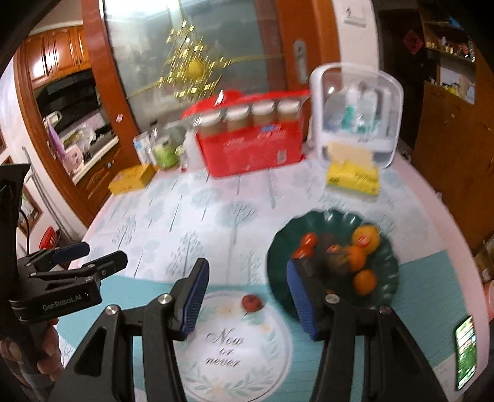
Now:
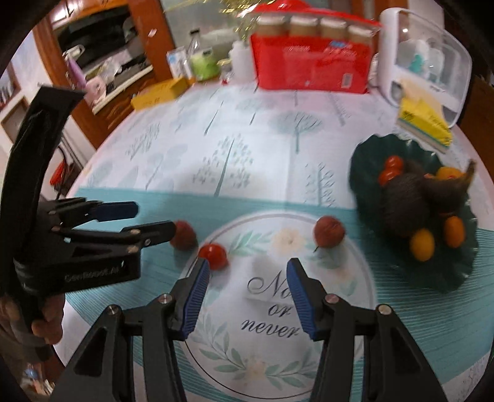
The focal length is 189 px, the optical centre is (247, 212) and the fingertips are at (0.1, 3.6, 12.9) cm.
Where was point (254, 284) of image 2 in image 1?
[209, 338]
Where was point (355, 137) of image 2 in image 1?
[282, 219]
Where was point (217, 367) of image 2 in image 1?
[195, 387]
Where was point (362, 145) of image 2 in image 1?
[280, 231]
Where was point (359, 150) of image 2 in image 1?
[277, 237]
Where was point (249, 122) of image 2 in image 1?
[201, 218]
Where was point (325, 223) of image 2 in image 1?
[247, 299]
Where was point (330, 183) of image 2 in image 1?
[256, 266]
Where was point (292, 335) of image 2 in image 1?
[236, 365]
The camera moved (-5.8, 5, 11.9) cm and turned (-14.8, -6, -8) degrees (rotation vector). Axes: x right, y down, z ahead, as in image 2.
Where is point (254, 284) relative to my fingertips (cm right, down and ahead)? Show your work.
In image 1: (209, 338)
Lens distortion: too large to triangulate
Estimated depth ~ 16.9 cm
Right of the camera ~ 0.6 cm
Down from the camera ~ 6.8 cm
Offset = (right, down, depth) - fingertips = (0.6, 6.8, 16.9) - (0.1, 3.6, 12.9) = (0.5, 3.2, 4.0) cm
Between the fingers? no
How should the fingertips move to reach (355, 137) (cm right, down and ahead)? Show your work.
In image 1: (282, 219)
Lens distortion: too large to triangulate
Estimated depth ~ 25.4 cm
Right of the camera ~ 17.5 cm
Down from the camera ~ -12.2 cm
Offset = (right, down, depth) - fingertips = (17.5, -12.2, 25.4) - (0.1, 3.6, 12.9) = (17.4, -15.8, 12.5) cm
Between the fingers? no
